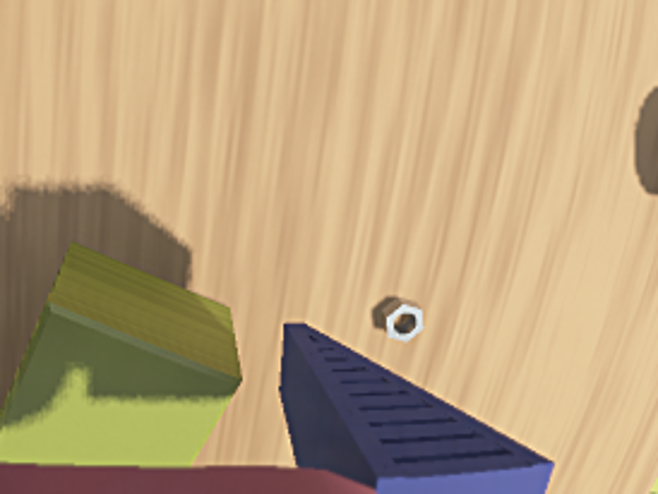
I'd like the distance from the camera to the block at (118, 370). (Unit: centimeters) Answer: Somewhere near 13.5 centimeters.
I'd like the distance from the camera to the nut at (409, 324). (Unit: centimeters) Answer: Somewhere near 18.6 centimeters.
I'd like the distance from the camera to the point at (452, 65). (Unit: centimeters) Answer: Somewhere near 16.7 centimeters.
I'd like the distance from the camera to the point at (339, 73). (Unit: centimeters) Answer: Somewhere near 16.1 centimeters.
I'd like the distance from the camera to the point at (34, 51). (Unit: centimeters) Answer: Somewhere near 14.4 centimeters.
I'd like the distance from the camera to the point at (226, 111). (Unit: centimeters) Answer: Somewhere near 15.9 centimeters.
